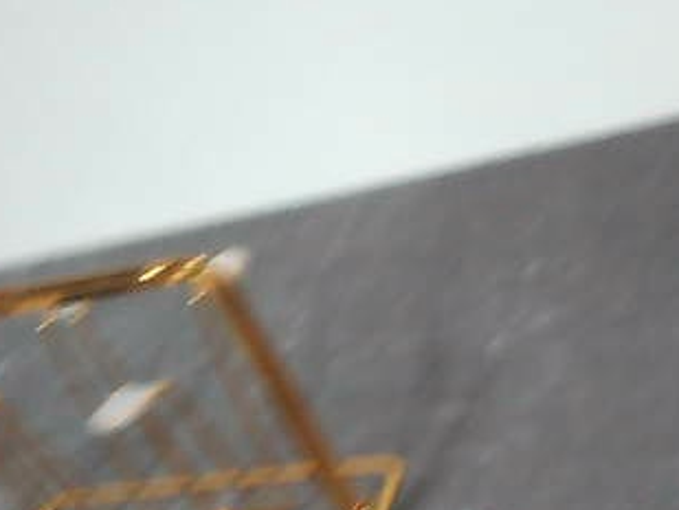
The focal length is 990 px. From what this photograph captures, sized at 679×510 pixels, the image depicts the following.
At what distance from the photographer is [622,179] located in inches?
27.50

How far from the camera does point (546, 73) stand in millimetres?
769

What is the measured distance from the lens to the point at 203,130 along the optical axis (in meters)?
0.863

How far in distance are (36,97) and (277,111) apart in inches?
7.95

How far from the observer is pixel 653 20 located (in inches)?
28.75

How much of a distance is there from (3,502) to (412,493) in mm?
271

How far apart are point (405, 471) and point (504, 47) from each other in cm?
38.6

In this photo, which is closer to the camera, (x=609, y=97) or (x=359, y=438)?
(x=359, y=438)

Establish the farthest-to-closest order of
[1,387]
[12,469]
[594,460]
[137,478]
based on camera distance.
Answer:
[1,387] > [12,469] > [137,478] > [594,460]

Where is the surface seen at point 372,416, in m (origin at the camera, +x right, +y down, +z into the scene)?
(0.018, 0.092, 0.560)

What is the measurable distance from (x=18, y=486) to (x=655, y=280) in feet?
1.331

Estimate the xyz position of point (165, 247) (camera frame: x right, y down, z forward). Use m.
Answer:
(-0.146, -0.005, 0.882)

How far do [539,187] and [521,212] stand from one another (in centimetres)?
3.7

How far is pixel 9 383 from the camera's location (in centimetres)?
75.8

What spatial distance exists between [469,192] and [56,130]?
361mm

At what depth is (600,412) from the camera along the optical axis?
491 mm

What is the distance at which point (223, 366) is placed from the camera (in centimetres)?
67.1

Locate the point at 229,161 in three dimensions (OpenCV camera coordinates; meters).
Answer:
(-0.091, -0.078, 0.872)

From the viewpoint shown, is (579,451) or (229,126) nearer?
(579,451)

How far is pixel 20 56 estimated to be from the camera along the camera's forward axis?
0.865 m

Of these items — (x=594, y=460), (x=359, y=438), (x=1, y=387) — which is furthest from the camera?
(x=1, y=387)

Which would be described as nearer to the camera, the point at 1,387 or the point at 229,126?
the point at 1,387

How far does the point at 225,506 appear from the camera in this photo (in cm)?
53.6
